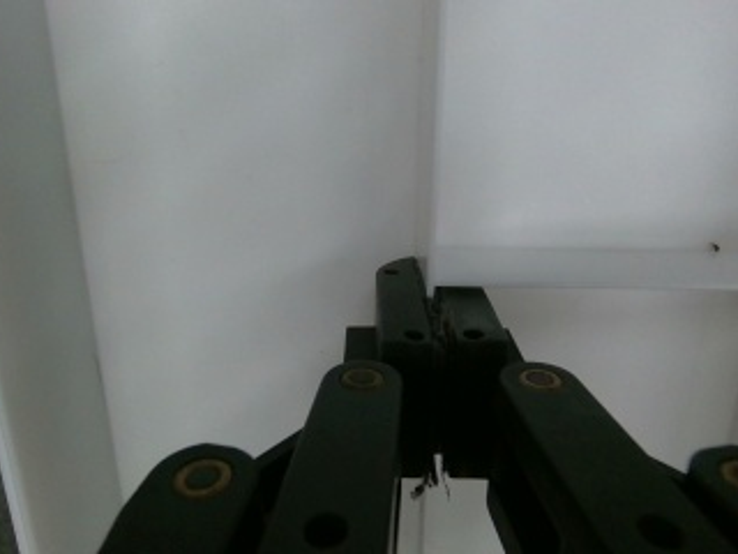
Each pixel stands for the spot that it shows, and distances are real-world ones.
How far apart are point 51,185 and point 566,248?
0.168 metres

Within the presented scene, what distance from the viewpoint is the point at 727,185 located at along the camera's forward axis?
16.1 cm

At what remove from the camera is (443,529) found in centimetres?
18.9

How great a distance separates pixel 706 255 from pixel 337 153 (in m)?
0.125

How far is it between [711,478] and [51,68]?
0.641ft

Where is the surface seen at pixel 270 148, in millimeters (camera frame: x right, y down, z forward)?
(-32, -42, 165)

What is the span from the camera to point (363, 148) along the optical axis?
16.4cm

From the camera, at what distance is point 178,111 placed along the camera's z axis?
0.537 feet

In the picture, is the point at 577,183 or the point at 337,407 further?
the point at 577,183

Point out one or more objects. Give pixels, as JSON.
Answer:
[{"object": "thin divider wall", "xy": [630, 268]}]

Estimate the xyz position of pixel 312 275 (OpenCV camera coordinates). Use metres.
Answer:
(-0.020, 0.000, 0.174)

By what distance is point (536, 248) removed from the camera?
168 mm

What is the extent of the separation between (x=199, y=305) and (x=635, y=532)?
0.518 ft

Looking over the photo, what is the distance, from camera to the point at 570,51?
15.0 centimetres

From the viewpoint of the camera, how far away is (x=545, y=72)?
0.502 ft

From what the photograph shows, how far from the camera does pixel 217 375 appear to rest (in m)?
0.185

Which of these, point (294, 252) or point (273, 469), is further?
point (294, 252)

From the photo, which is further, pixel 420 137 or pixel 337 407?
pixel 420 137
